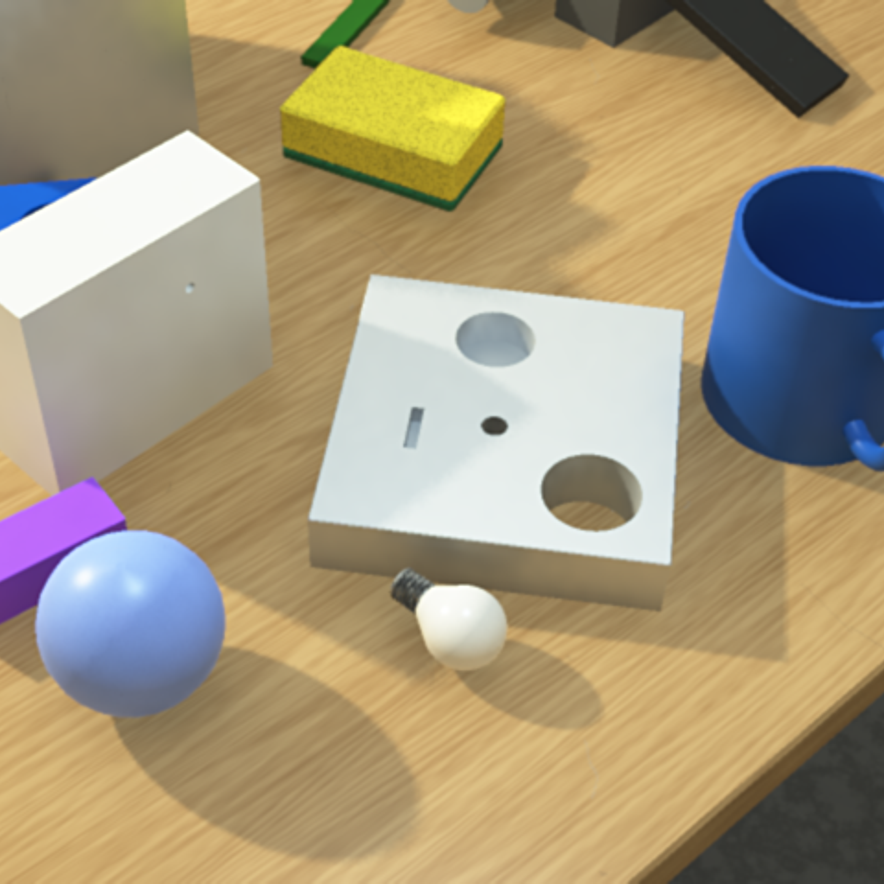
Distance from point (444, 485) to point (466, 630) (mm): 69 mm
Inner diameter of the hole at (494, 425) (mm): 11 mm
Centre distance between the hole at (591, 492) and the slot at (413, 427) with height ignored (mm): 78 mm
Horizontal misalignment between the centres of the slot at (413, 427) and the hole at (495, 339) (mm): 63 mm
